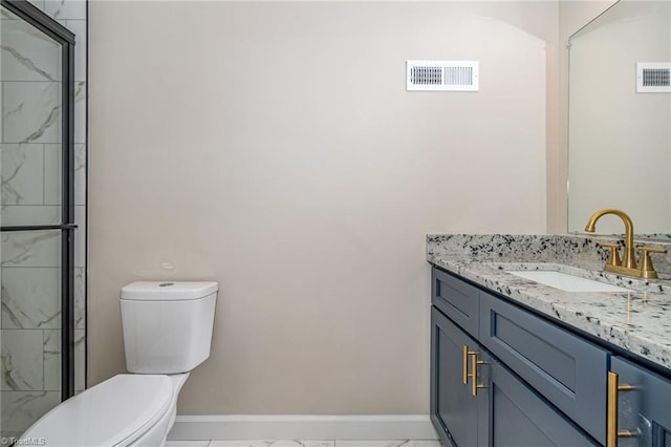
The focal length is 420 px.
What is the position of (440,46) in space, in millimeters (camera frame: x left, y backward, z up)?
(-481, -1909, 807)

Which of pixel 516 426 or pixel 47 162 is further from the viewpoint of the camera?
pixel 47 162

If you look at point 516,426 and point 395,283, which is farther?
point 395,283

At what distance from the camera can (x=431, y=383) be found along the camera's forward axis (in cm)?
189

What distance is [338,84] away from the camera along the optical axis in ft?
6.23

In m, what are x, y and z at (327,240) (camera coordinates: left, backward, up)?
(0.04, -1.91, -0.08)

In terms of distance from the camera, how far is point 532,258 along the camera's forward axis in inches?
75.4

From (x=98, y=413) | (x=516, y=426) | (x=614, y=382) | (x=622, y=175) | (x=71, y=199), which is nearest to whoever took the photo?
(x=614, y=382)

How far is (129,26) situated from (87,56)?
0.75 ft

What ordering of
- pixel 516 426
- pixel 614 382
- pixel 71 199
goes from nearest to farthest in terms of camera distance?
pixel 614 382 → pixel 516 426 → pixel 71 199

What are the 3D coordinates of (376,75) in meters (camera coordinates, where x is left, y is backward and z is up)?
(-0.19, -1.90, 0.68)

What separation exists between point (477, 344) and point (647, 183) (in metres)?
0.79

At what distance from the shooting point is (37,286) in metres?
1.68

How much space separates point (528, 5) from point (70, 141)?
2.16 metres

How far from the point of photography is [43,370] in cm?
171

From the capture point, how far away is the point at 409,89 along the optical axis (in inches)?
74.9

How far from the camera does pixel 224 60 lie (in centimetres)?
189

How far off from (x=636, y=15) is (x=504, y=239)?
0.96m

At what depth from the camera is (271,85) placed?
1.89 m

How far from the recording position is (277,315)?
192 centimetres

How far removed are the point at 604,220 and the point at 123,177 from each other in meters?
2.02

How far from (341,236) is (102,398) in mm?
1089

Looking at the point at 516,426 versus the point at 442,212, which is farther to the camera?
the point at 442,212
